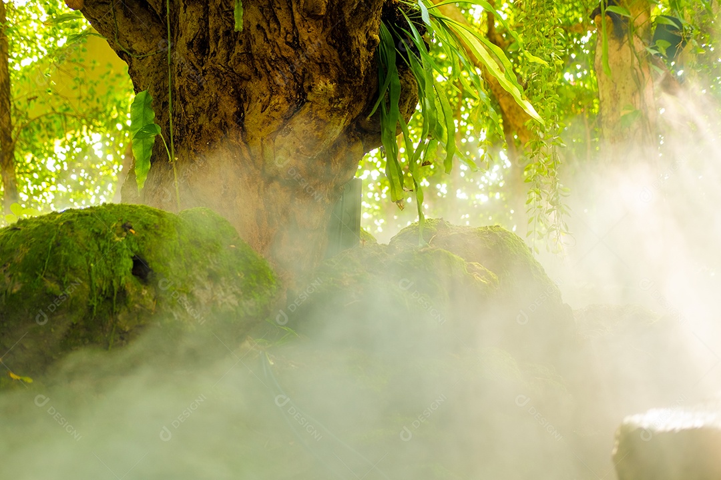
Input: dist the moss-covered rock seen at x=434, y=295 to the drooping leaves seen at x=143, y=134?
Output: 94 cm
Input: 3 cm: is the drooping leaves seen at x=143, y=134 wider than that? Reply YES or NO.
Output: YES
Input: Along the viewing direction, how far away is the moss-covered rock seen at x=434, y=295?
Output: 205 cm
